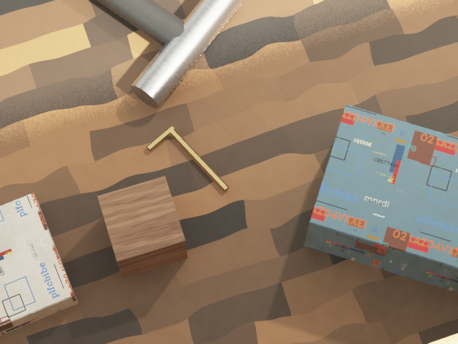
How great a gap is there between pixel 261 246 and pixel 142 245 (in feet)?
0.327

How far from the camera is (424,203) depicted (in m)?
0.869

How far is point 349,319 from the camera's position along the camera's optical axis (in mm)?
908

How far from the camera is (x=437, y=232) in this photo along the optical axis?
2.831ft

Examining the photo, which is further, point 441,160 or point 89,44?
point 89,44

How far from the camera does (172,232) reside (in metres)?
0.876

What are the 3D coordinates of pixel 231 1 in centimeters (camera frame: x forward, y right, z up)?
(96.1, 0.2, 13.2)

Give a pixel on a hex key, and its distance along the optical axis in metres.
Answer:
(190,153), 0.942 metres

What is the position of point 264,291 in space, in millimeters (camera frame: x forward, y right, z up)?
(915, 26, -87)

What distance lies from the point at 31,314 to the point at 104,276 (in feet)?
0.210

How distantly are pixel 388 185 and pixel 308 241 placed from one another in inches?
3.04

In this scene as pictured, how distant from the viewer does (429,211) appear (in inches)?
34.16

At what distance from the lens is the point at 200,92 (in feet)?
3.159

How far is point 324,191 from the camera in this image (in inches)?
34.32

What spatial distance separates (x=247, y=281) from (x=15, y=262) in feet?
0.556

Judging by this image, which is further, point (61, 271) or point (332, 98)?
point (332, 98)

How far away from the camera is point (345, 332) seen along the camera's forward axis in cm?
90.5
